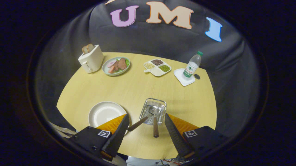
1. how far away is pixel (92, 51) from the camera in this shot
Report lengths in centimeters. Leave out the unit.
35.6
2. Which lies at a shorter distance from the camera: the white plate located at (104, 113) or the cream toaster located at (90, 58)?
white plate
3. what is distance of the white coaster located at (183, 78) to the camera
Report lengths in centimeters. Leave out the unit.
44.6
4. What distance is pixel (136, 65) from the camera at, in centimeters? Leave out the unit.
52.1
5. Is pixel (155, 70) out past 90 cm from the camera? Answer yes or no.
no
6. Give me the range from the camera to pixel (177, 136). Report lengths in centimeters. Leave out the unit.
6.6
